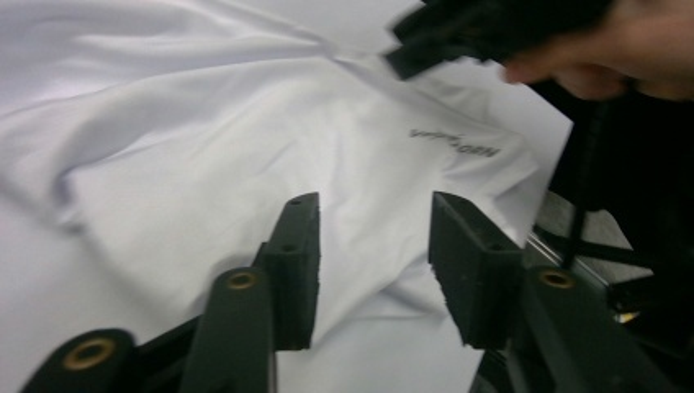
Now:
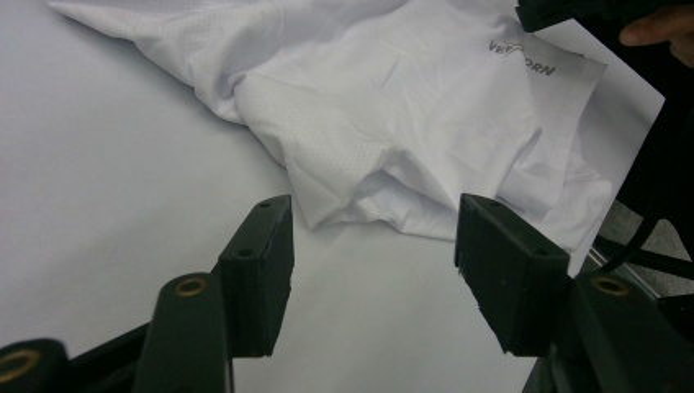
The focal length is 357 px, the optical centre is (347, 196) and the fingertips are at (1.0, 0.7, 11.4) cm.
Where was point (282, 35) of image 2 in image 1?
[145, 121]
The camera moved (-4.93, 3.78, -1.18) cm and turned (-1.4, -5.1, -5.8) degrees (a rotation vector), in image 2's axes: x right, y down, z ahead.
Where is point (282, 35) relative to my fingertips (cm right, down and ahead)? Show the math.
Same point in image 1: (145, 121)
Lens distortion: small
Without the rotation = (145, 121) rotated by (1.4, 5.1, 5.8) degrees = (192, 98)
Parallax in x = 192 − 282 = -90 px
Pixels from centre = 192 − 347 = -155 px
Depth = (focal length × move right − pixels from centre × move ahead) / parallax = (357 × (-4.93) − (-155) × (-1.18)) / (-90) = (-1760.01 − 182.9) / (-90) = -1942.91 / (-90) = 21.6 cm
Right of the camera ≈ -4.0 cm
Down from the camera ≈ -9.9 cm
From the fingertips = (right, down, depth) − fingertips = (-4.0, -9.9, 21.6) − (1.0, 0.7, 11.4) = (-5.0, -10.6, 10.2) cm
Is that point where the fingertips would close? no
